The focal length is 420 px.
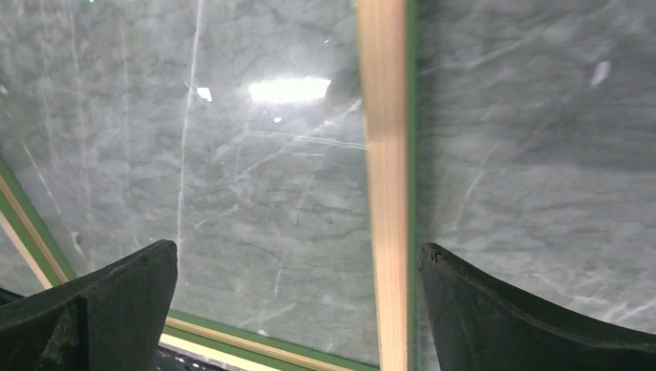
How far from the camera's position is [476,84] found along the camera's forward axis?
0.160 m

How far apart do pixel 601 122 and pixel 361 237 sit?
11.8 cm

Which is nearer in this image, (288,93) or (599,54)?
(599,54)

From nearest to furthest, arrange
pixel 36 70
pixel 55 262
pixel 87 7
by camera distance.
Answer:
pixel 87 7
pixel 36 70
pixel 55 262

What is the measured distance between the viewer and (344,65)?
174 mm

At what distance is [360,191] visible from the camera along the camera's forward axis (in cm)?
20.5

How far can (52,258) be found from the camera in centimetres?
36.2

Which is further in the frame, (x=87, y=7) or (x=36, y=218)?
(x=36, y=218)

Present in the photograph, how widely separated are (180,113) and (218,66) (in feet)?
0.132

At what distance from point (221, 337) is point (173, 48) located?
0.222 metres

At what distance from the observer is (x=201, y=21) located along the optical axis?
0.612ft

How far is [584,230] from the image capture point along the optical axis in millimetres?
176

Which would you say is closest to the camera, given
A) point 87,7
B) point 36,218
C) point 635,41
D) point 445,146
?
point 635,41

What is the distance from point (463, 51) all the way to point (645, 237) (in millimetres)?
105

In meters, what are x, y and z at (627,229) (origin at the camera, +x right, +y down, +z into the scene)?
(0.120, 0.018, 0.169)

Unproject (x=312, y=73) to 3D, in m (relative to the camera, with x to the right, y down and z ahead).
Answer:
(-0.007, -0.048, 0.181)

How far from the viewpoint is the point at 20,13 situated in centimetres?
22.3

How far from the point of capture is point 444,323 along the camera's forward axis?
0.121 metres

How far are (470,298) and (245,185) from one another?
0.155 metres

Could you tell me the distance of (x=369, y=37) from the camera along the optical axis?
0.485ft

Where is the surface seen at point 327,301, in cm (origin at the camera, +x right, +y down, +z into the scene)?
(-0.1, 7.4, 26.1)

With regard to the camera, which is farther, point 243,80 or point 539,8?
point 243,80

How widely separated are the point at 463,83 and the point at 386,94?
0.031 meters
